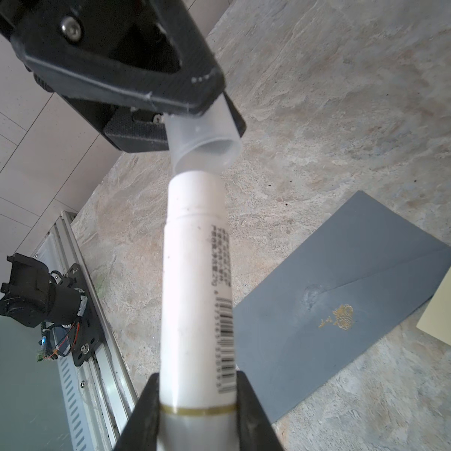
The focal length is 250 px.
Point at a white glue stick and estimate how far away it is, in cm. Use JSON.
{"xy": [197, 378], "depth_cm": 7.2}
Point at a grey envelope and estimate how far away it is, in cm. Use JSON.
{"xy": [367, 268], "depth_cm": 24.8}
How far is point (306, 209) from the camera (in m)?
0.31
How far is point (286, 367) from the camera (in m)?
0.26
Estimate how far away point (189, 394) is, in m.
0.07
